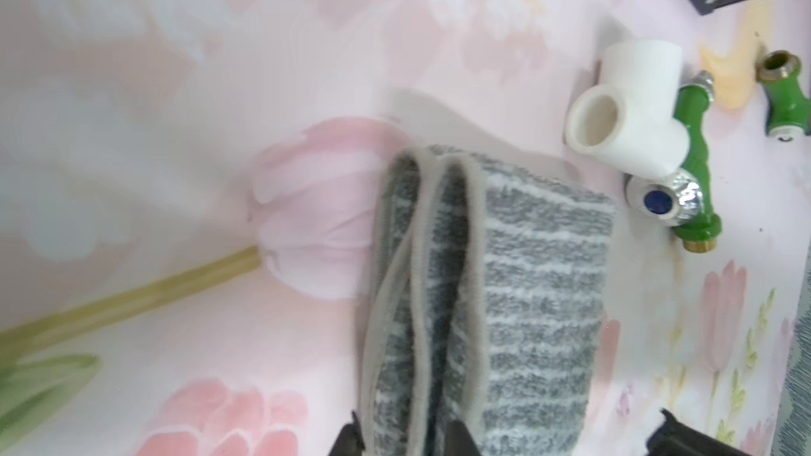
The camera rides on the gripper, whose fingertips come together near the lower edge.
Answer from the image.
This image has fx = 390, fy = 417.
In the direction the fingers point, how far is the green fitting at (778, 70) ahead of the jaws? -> 29 cm
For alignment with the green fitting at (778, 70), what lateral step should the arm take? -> 32 cm to the right
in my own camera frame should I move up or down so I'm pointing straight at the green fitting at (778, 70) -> Up
